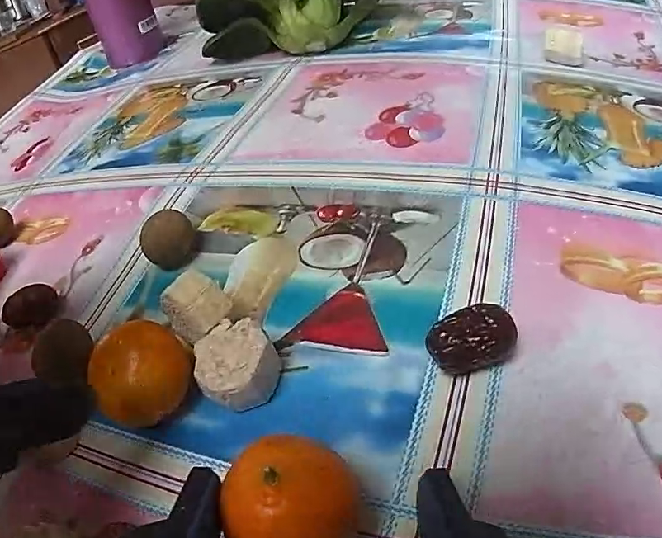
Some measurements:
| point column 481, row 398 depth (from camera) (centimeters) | 13.8 |
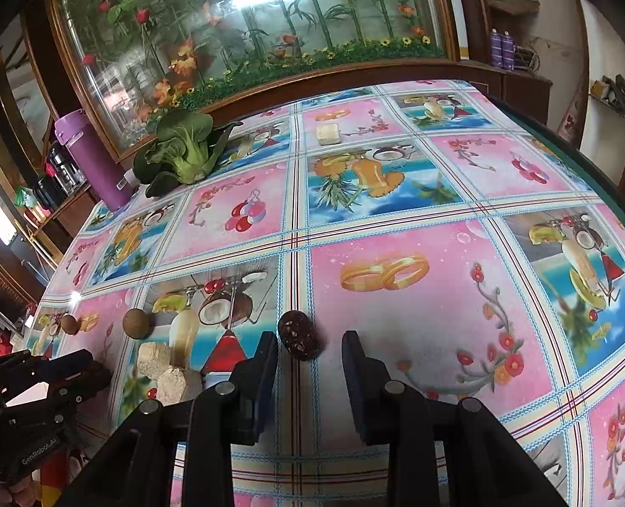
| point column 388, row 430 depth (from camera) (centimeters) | 6.0 |
